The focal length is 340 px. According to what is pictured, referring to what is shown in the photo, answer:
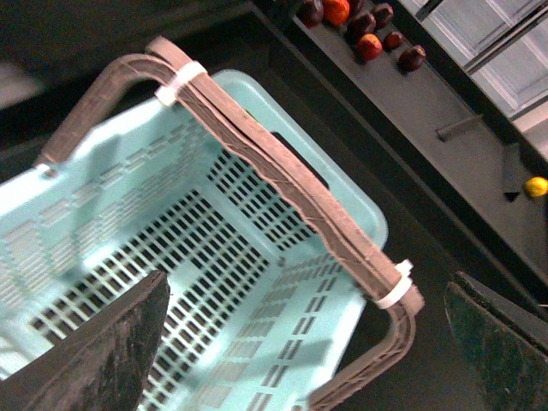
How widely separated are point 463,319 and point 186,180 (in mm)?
457

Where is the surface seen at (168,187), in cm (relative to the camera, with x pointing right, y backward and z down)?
(-14.4, -46.7, -3.0)

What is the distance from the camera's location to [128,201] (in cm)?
39.7

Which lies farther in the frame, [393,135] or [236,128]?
[393,135]

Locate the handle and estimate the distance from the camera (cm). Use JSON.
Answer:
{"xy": [282, 179], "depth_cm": 22.6}

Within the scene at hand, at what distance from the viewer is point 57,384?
60mm

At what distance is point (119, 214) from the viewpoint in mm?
402

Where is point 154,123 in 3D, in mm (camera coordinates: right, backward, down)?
(-108, -308, -78)

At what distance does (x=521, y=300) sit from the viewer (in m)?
0.785

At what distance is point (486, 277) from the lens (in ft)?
2.617

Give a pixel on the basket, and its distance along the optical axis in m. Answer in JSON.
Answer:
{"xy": [282, 335], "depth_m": 0.389}

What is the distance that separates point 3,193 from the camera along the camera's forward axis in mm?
230

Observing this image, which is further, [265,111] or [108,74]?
[265,111]

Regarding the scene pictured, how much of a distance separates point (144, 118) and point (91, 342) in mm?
260

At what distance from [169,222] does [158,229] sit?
0.064 feet

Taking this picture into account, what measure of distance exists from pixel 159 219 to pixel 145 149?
168 mm

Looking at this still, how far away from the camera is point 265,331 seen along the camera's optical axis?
428 millimetres

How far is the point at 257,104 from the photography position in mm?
394

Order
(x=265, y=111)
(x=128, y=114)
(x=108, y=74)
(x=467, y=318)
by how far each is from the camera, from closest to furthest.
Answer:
1. (x=467, y=318)
2. (x=108, y=74)
3. (x=128, y=114)
4. (x=265, y=111)
